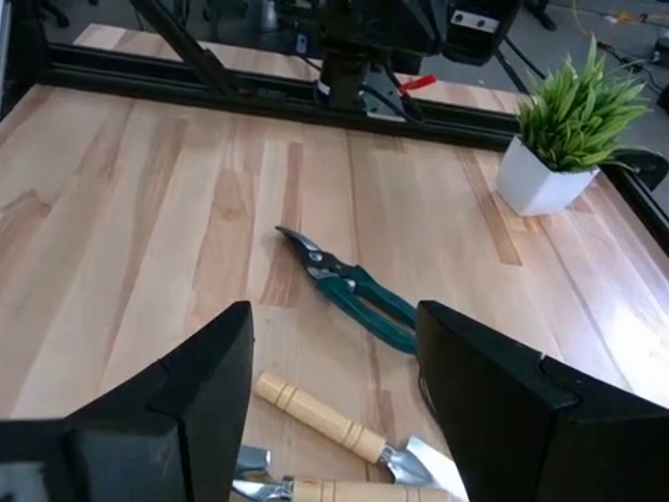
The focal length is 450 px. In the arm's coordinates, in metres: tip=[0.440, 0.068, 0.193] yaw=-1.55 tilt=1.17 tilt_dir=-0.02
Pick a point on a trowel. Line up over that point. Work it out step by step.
Trowel: pixel (332, 417)
Going straight down, the gripper lands: below the image
Offset right in the image ≈ 0.028 m
Offset up in the image ≈ 0.068 m
Image right, in the arm's axes = (cos(yaw), sin(yaw)) = (cos(-1.55), sin(-1.55)) = (0.021, -1.000)
Image up, in the arm's axes = (-sin(yaw), cos(yaw)) = (1.000, 0.021)
Move = offset right × image right + offset up × image up = 0.028 × (0.021, -1.000) + 0.068 × (1.000, 0.021) = (0.069, -0.027) m
Goal = tip + move = (0.440, 0.068) + (0.069, -0.027) = (0.509, 0.041) m
Length of the move = √(0.069² + (-0.027)²) = 0.074 m
Lined up before the move (within 0.02 m)? 0.074 ≥ 0.02, so no
